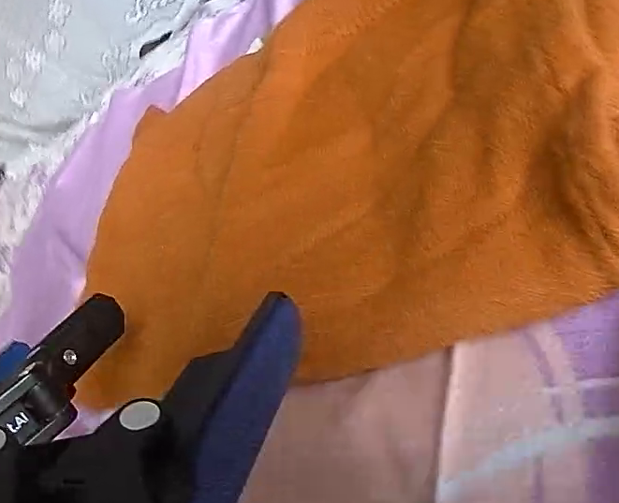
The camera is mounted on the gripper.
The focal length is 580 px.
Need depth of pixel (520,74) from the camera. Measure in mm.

I'd say 151mm.

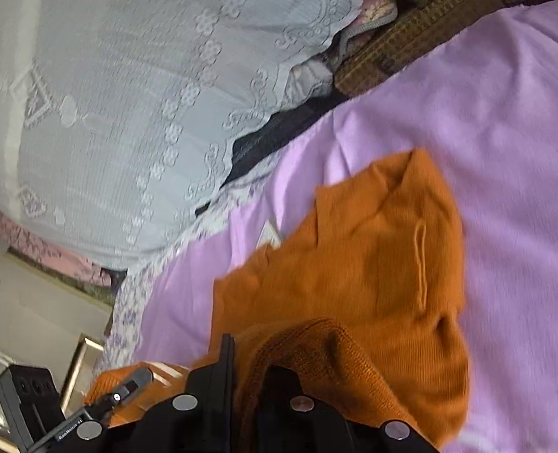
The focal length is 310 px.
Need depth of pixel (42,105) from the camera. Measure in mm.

I'd say 553mm.

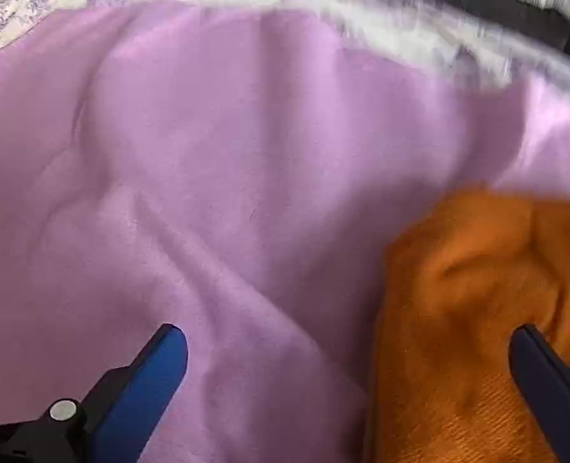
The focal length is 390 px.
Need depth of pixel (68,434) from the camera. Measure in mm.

I'd say 64mm.

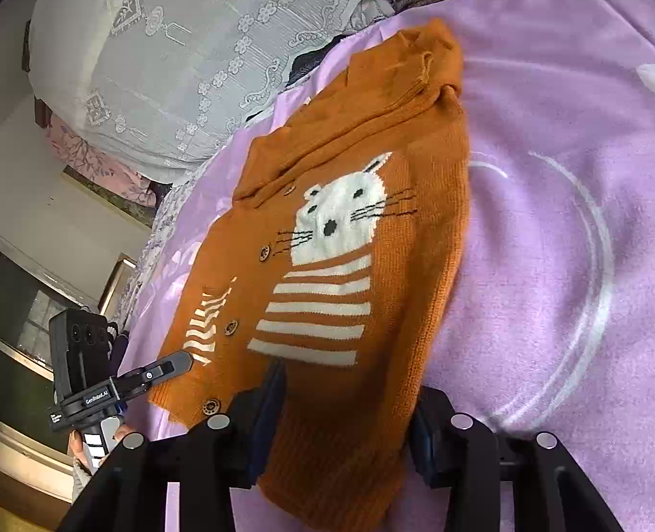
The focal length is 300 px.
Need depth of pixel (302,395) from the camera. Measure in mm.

I'd say 117mm.

